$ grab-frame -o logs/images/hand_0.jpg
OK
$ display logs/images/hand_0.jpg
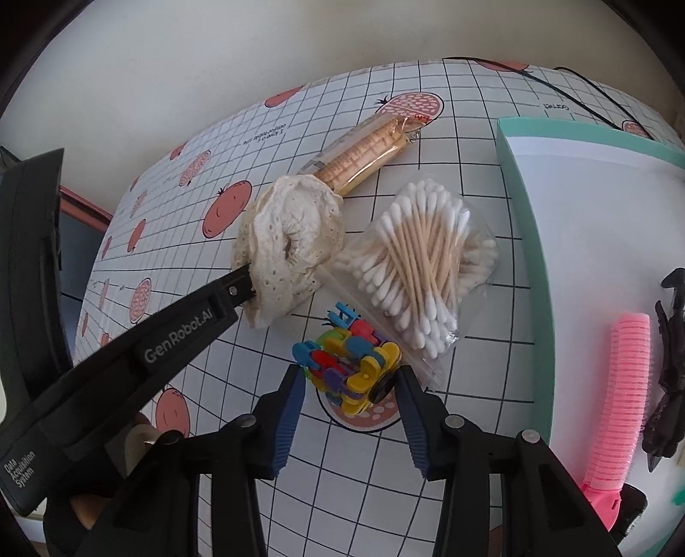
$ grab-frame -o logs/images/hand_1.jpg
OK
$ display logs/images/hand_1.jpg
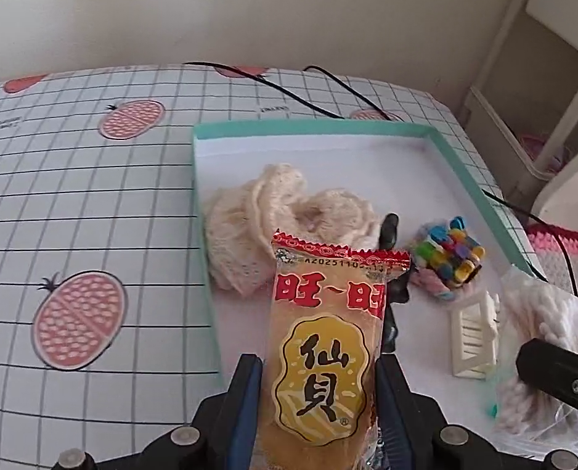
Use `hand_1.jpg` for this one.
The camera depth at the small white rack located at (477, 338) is 8.2 inches.
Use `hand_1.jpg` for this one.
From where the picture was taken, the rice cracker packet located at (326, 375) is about 4.3 inches away.
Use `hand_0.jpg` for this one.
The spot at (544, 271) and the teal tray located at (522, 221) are 1.5 inches apart.
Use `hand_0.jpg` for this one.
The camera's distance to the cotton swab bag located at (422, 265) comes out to 4.5 inches.
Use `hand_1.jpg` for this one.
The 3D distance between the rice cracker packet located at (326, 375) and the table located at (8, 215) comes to 11.0 inches.
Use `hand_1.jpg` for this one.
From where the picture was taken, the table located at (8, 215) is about 9.6 inches away.
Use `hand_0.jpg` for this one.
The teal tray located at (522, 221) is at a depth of 4.4 inches.
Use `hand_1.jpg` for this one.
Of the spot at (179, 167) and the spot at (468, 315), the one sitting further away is the spot at (179, 167).
